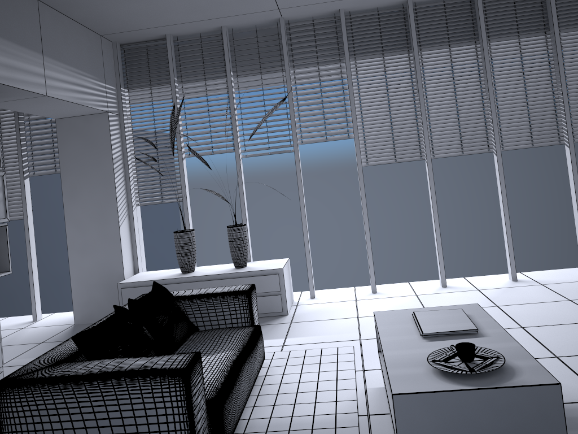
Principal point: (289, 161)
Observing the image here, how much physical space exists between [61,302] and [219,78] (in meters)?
9.12

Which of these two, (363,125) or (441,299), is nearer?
(441,299)

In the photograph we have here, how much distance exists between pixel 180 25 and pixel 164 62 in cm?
72

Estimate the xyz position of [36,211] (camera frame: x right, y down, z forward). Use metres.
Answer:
(-5.91, 1.17, 11.67)

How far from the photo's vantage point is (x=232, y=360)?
2.79 meters

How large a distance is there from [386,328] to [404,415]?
33.1 inches

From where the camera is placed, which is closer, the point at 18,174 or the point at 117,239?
the point at 117,239

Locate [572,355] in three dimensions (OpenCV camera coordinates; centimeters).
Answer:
(178, 121, 312)

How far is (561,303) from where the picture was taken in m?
4.19

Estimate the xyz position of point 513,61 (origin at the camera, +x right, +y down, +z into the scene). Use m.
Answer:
(2.38, -1.06, 5.27)

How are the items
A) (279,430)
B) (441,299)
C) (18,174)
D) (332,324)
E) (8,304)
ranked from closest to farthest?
(279,430), (332,324), (441,299), (18,174), (8,304)

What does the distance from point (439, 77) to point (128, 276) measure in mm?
3985

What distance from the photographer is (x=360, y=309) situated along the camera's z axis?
4.67 m

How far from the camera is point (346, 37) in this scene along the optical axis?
5353 millimetres

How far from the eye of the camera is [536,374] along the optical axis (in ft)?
6.66

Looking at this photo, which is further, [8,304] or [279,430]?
[8,304]

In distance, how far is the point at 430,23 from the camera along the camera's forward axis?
5375mm

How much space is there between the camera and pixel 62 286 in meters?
12.2

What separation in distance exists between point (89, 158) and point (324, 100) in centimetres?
262

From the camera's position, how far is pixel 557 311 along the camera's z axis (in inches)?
158

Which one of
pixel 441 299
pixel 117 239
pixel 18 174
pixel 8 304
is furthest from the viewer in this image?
pixel 8 304

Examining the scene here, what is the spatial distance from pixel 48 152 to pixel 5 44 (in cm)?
232

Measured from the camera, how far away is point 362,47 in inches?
215
